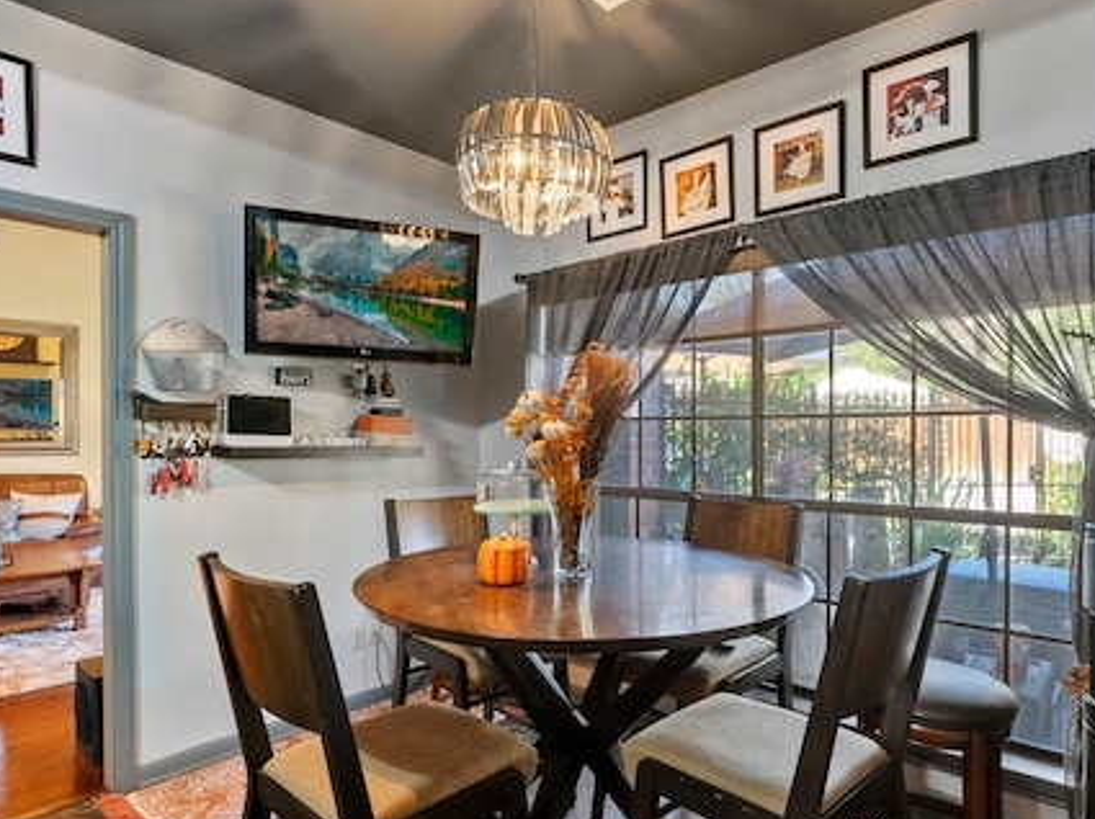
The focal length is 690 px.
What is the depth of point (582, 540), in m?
1.932
